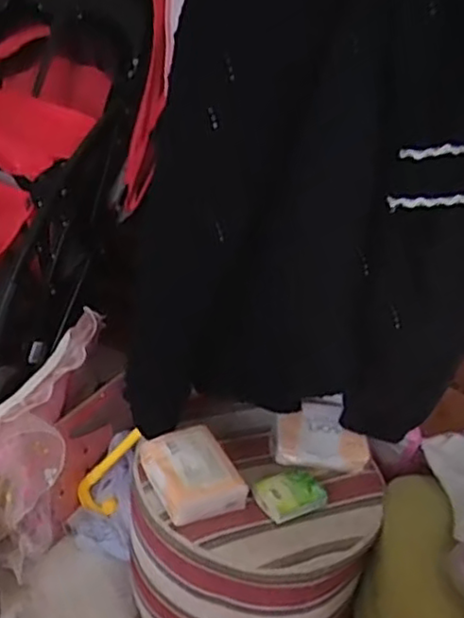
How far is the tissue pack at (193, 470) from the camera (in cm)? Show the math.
Endpoints: (173, 431), (216, 516)
Actual size ≈ 11.0 cm
Size in pixels = √((216 − 173)² + (516 − 431)²) = 95 px
Focal length ≈ 690 px
Distance = focal length × actual size ÷ size in pixels = 690 × 11.0 ÷ 95 = 79.9 cm
